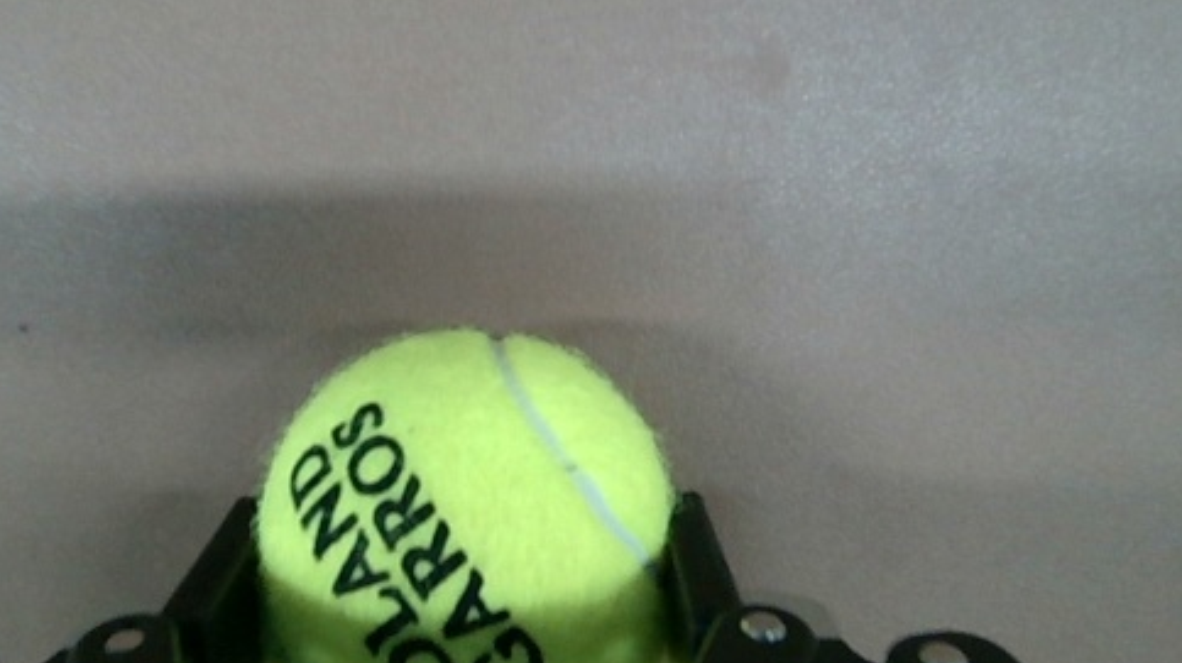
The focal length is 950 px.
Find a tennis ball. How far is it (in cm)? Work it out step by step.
Position in the image: (468, 495)
Opposite edges: (260, 554), (659, 554)
Span in the image = 659 - 260 = 399 px
True span ≈ 5.5 cm
Distance from the camera = focal length · true span / span in the image = 950 · 5.5 / 399 = 13.1 cm
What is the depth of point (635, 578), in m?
0.13
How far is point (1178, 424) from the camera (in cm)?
17.2
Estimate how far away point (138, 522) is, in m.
0.18
